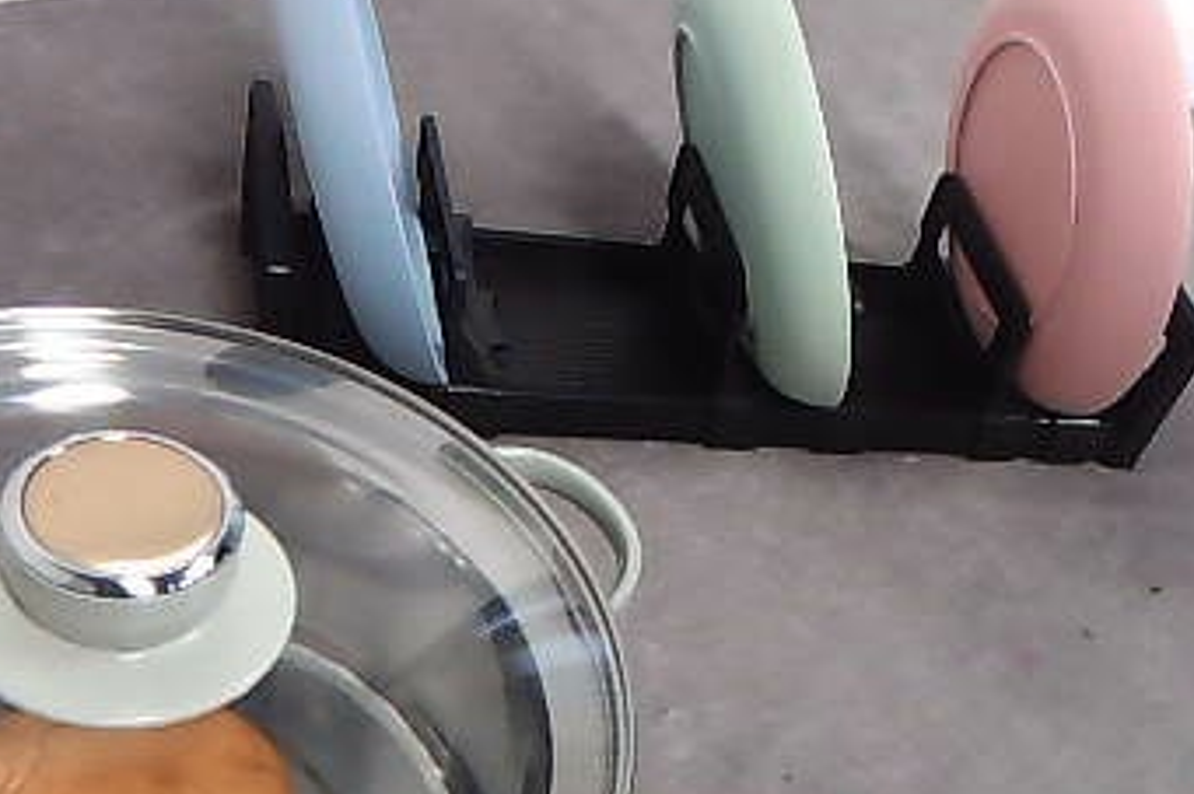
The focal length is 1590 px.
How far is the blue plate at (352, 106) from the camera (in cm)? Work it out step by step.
Real span ≈ 3.4 cm
Edge pixels: (296, 120), (395, 97)
Apparent span = √((395 - 296)² + (120 - 97)²) = 102 px
Depth = focal length · real span / apparent span = 1590 · 3.4 / 102 = 53.0 cm
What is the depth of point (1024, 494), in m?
0.728
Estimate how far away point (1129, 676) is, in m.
0.666
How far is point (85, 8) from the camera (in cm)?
78.1
